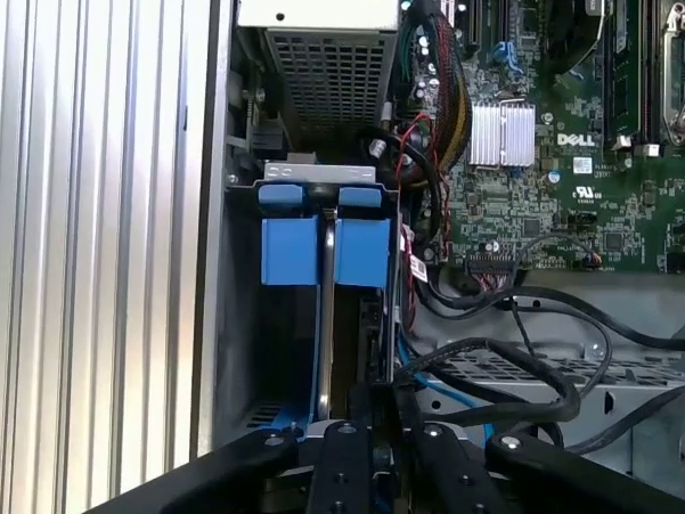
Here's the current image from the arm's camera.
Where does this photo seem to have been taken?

Inside an open desktop computer case

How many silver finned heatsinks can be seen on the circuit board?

One

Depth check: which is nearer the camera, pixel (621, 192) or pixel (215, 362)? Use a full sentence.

Of pixel (621, 192) and pixel (215, 362), the one in front from the camera's view is pixel (215, 362).

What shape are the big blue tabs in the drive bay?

They are flat and roughly square.

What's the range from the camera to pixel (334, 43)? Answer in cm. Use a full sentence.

Looking through the camera, pixel (334, 43) is about 18.2 centimeters away.

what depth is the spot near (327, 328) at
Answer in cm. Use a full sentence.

In camera coordinates, the spot near (327, 328) has a depth of 17.9 centimeters.

